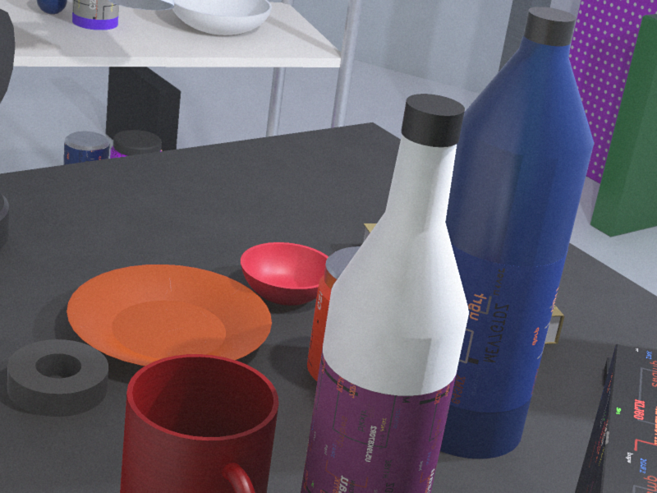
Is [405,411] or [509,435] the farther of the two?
[509,435]

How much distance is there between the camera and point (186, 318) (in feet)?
3.221

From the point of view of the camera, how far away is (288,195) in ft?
4.024

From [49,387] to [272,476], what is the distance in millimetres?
166

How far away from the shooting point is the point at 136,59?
5.372 feet

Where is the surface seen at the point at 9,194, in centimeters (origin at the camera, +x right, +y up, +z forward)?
(-29.7, 4.9, 114.6)

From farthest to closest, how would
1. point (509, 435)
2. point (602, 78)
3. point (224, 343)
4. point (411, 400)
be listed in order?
1. point (602, 78)
2. point (224, 343)
3. point (509, 435)
4. point (411, 400)

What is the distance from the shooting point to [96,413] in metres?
0.860

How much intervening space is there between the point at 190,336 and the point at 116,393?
0.094 meters

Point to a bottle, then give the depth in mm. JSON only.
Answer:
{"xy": [394, 328], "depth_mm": 640}

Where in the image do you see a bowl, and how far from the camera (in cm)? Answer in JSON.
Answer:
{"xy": [284, 272], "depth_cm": 106.5}

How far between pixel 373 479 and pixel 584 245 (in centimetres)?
216.1

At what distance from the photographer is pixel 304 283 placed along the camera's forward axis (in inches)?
41.67

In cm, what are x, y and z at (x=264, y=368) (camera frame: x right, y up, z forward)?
(-4.9, -9.3, 93.9)

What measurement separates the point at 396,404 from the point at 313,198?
58.6 cm

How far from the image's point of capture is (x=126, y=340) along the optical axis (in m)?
0.941

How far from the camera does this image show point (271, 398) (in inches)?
27.97

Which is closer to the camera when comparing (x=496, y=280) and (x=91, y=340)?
(x=496, y=280)

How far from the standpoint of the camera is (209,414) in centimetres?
75.2
